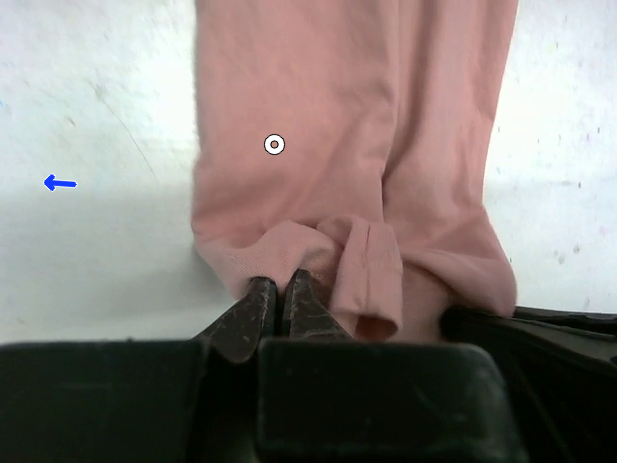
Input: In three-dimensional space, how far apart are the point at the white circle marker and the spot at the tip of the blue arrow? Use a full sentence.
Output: The distance from the point at the white circle marker to the spot at the tip of the blue arrow is 11.0 centimeters.
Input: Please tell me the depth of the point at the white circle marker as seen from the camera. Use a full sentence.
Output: Seen from the camera, the point at the white circle marker lies at a depth of 19.5 centimeters.
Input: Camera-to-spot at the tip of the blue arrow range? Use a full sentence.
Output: The spot at the tip of the blue arrow sits 17.7 centimeters from the camera.
